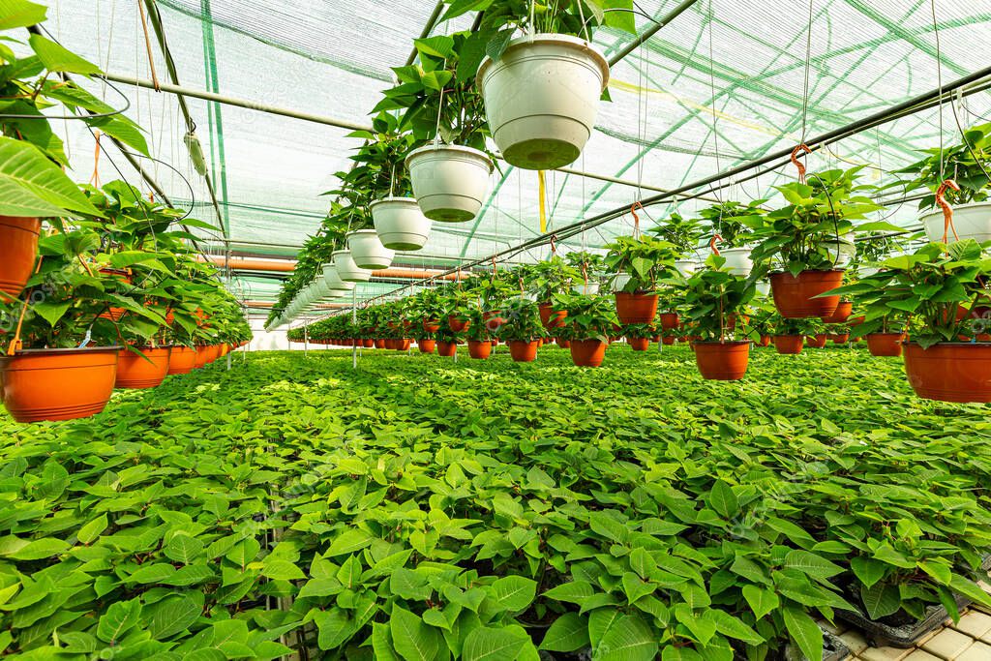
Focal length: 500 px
In reality, the potted plant at pixel 811,239 is 0.42 metres wide.
In reality, the white hanging pot at pixel 543,98 is 0.26 metres wide.
Going straight from the orange plastic pot at pixel 806,292 to the potted plant at pixel 811,239 covers 0.17 metres.
Out of the white hanging pot at pixel 543,98 and the potted plant at pixel 811,239, closest to the camera is the white hanging pot.
Depth-wise, of the orange hanging hook at pixel 946,209 and the orange plastic pot at pixel 806,292, the nearer is the orange hanging hook.
